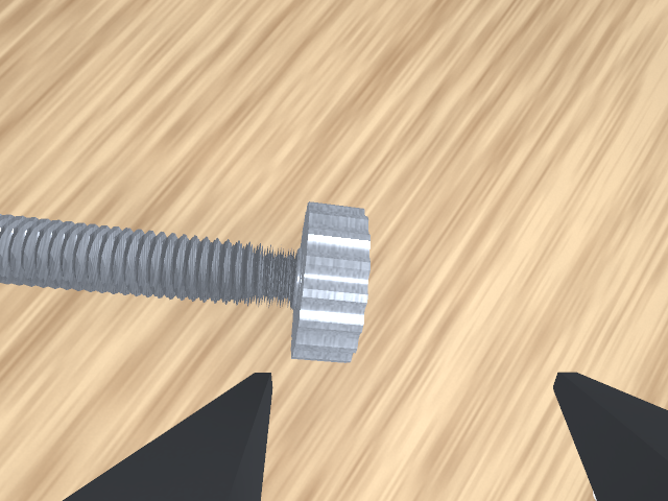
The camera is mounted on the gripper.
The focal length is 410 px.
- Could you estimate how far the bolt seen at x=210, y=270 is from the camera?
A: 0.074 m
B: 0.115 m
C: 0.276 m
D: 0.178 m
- B
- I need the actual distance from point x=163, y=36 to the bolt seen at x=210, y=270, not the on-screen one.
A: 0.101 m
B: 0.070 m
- A
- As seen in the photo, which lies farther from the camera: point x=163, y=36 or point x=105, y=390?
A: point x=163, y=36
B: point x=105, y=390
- A
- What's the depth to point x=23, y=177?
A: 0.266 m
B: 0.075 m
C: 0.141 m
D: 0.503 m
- C
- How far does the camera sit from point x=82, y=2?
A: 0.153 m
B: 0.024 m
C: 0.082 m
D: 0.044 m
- A
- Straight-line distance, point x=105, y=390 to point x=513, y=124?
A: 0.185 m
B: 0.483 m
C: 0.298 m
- A
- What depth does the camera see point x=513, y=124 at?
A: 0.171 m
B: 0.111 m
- A
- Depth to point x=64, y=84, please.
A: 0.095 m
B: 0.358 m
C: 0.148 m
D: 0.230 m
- C
